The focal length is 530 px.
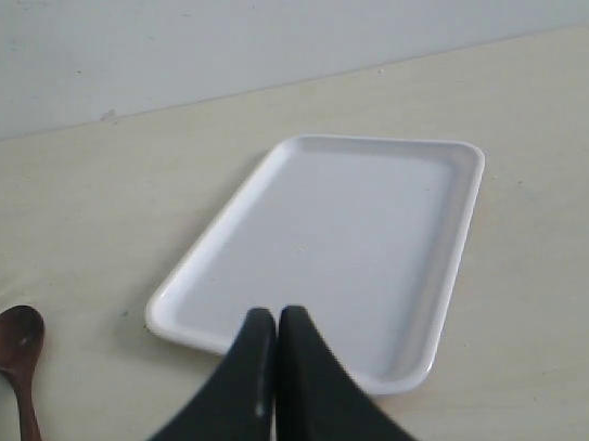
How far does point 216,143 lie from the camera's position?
1.891 feet

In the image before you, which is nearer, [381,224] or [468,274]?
[468,274]

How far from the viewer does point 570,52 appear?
598mm

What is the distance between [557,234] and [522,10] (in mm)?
362

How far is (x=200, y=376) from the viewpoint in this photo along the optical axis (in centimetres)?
33.5

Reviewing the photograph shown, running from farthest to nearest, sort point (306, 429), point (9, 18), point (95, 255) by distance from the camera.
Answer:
point (9, 18) → point (95, 255) → point (306, 429)

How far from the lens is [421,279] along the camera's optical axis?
1.202ft

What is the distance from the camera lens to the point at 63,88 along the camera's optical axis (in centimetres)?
64.6

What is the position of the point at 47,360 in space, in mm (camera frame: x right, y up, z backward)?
(-169, -96, -368)

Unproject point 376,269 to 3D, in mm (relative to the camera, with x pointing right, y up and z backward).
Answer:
(58, -34, -381)

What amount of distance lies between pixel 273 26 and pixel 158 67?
0.147 m

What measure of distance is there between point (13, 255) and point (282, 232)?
24.3 centimetres

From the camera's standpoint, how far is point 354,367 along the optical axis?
0.320m

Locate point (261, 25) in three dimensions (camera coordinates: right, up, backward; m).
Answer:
(-0.038, 0.226, -0.613)

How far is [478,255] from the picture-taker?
1.235 feet

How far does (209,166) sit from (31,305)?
0.209 metres

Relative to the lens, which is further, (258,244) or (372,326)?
(258,244)

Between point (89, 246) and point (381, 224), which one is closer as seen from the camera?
point (381, 224)

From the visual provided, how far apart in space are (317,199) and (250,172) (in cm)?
8.9

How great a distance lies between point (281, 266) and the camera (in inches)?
15.80

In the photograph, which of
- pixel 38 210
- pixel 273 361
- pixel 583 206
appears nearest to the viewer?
pixel 273 361

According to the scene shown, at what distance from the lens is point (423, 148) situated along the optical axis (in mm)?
483

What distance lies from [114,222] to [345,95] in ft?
0.968
